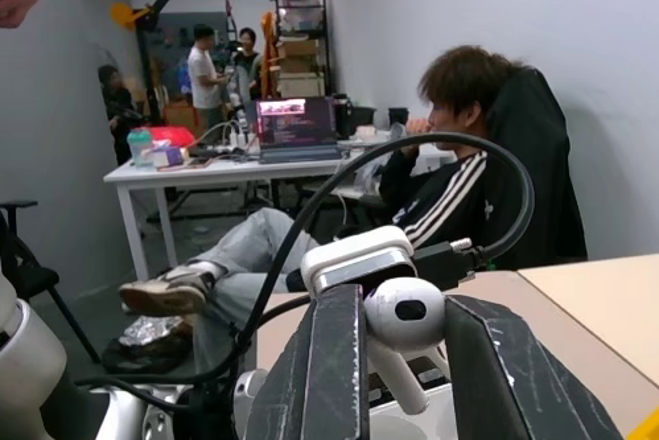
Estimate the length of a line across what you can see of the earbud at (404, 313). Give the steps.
Physical size ~ 1.5 cm
Opposite edges: (404, 278), (404, 352)
Apparent size = 352 - 278 = 74 px
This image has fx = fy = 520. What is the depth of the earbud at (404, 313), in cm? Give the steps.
Depth = focal length * physical size / apparent size = 520 * 1.5 / 74 = 10.5 cm
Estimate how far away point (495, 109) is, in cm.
112.8
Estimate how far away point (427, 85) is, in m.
1.240
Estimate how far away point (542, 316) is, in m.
0.643
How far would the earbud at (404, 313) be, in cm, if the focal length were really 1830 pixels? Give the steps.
Depth = focal length * physical size / apparent size = 1830 * 1.5 / 74 = 37.1 cm
